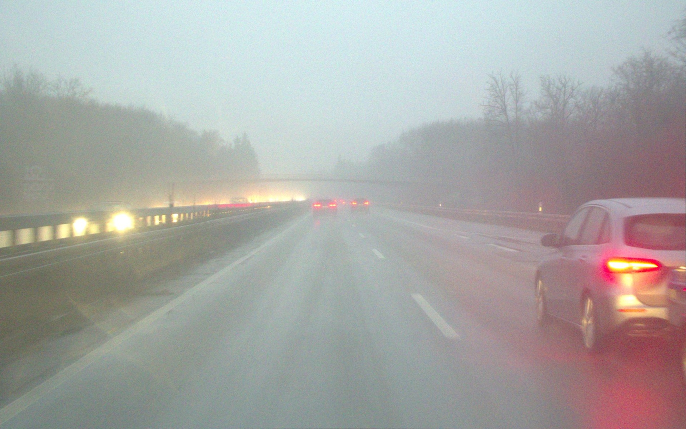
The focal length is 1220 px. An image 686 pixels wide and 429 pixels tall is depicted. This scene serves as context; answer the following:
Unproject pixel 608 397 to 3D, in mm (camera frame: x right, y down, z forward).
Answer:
(2144, 1493, 9811)

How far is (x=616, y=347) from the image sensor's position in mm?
11071

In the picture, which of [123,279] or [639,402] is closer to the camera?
[639,402]

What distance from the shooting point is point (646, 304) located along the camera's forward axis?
10058 mm

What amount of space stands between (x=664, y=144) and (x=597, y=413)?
2566 millimetres

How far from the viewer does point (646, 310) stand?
10.1 metres

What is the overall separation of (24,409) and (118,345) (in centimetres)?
395

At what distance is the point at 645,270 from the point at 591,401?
1274mm

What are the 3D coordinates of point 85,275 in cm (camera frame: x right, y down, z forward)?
(-350, 89, 1682)

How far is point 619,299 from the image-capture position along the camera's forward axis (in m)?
10.2

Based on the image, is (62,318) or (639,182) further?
(62,318)

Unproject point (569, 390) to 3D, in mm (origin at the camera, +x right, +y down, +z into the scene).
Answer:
(1828, 1431, 9784)

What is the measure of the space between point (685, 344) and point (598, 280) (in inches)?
33.9

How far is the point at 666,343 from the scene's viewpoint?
9989 mm

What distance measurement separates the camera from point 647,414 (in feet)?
29.0

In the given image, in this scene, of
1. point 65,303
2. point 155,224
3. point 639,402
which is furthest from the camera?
point 155,224

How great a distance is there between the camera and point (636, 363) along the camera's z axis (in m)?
10.1

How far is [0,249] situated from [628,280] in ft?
28.9

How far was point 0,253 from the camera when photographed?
1582cm

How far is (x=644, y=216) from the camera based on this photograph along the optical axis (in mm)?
10208

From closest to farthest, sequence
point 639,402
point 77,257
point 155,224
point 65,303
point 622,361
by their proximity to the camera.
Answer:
point 639,402, point 622,361, point 65,303, point 77,257, point 155,224

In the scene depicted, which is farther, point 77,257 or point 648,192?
point 77,257

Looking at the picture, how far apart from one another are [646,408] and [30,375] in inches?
205
